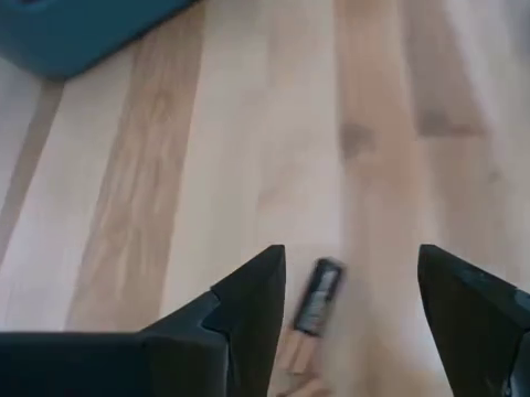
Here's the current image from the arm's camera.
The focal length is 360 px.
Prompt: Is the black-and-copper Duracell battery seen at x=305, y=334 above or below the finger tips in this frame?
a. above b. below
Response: b

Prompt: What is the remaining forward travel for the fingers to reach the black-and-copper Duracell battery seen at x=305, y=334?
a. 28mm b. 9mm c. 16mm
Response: a

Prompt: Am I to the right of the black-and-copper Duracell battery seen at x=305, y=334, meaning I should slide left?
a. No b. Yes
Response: b

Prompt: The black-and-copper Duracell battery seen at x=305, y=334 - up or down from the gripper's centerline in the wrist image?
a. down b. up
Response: a

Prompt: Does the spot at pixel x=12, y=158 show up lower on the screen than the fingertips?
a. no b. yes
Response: a

